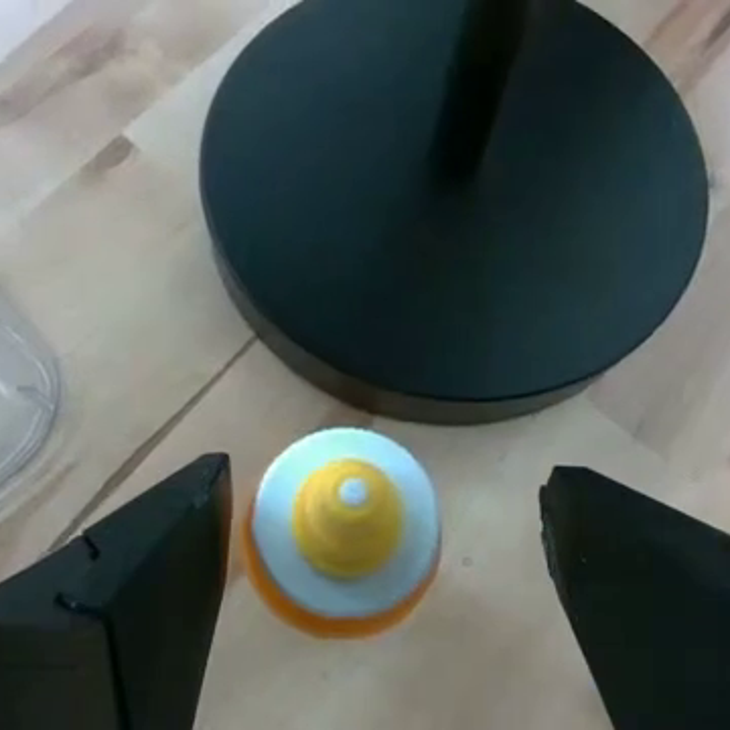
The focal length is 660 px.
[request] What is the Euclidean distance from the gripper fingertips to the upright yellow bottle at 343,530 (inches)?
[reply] 1 inch
